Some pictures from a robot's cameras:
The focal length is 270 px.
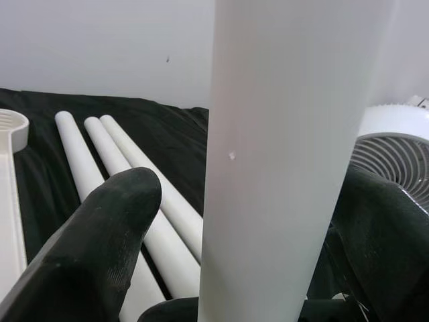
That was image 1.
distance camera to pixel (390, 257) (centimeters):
6.4
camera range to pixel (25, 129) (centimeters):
33.3
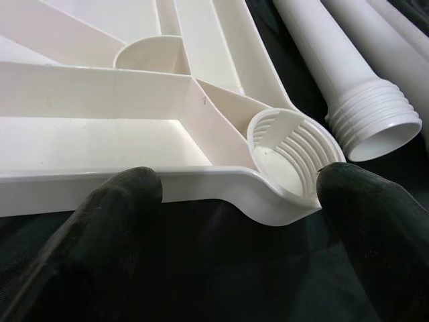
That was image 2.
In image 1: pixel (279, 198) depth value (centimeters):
6.5
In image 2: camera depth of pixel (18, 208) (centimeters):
9.5
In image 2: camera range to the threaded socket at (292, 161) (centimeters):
15.2
